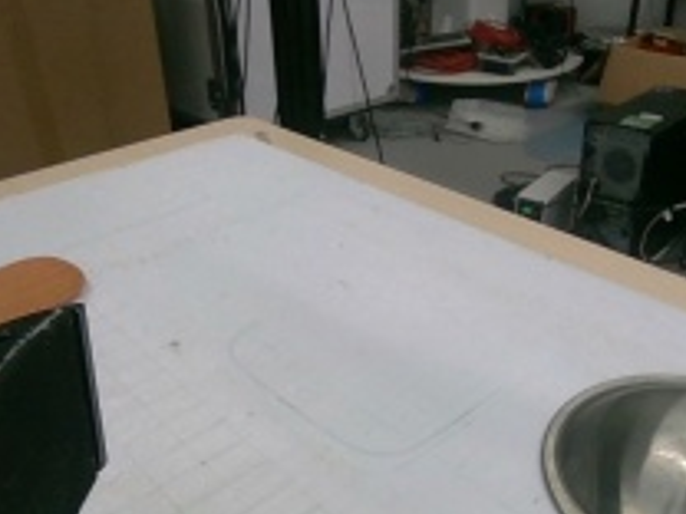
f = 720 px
Operator: Where along the depth axis is the point at column 189, row 354, counting from the camera? Measure in cm. Round it. Tell me briefly.
Robot: 42 centimeters, roughly.
Operator: Need to know the nearer one: the point at column 460, row 37 or the point at column 140, row 37. Tell me briefly.
Robot: The point at column 140, row 37, I think.
Operator: Between the point at column 664, row 443 and the point at column 117, row 202, which is further from where the shot was taken? Tell me briefly.
Robot: the point at column 117, row 202
Operator: Determine whether the point at column 628, row 344 is positioned at a distance of less than 19 centimeters from the camera.
Robot: No
Operator: What is the depth value of the point at column 384, row 337? Measure in cm. Round it. Answer in a sentence.
Robot: That's 42 centimeters.
